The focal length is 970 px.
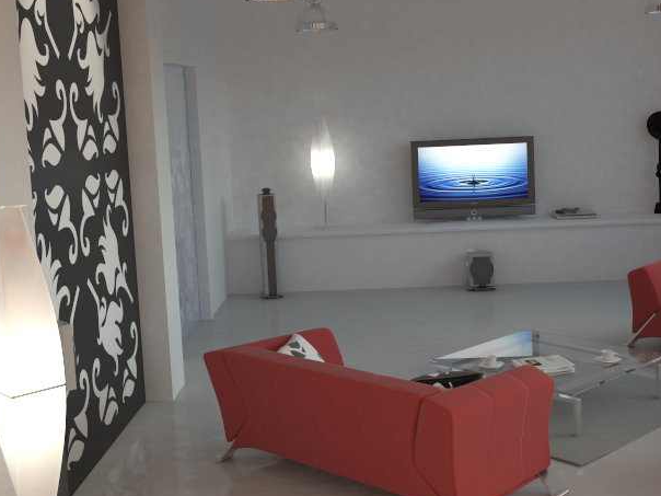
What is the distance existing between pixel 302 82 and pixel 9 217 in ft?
24.4

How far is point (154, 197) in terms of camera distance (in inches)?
271

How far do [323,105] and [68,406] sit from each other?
6183 mm

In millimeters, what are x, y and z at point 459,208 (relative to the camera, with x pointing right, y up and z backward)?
(1438, 442, -10834)

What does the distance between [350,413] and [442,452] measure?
57cm

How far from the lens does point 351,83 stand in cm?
1090

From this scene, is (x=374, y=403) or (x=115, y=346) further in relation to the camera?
(x=115, y=346)

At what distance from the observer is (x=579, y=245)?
34.3ft

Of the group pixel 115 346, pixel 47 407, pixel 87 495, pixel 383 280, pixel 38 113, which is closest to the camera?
pixel 47 407

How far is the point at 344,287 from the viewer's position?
1068 cm

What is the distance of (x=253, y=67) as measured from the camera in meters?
10.9

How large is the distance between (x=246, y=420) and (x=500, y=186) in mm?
5915

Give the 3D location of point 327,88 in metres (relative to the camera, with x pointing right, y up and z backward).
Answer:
(-0.03, 1.81, -10.93)

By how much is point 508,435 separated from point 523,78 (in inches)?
262

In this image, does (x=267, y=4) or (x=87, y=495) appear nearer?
(x=87, y=495)

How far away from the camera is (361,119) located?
1096 centimetres

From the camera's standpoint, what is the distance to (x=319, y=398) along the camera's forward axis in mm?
5074

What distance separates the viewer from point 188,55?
9007 mm

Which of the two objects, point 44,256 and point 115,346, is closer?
point 44,256

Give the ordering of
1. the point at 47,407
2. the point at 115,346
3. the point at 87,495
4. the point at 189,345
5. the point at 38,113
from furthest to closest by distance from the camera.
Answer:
the point at 189,345 → the point at 115,346 → the point at 87,495 → the point at 38,113 → the point at 47,407

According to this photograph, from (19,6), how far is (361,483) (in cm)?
314

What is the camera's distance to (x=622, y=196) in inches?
430

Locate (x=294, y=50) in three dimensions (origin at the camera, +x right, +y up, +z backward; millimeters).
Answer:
(-403, 2229, -10884)
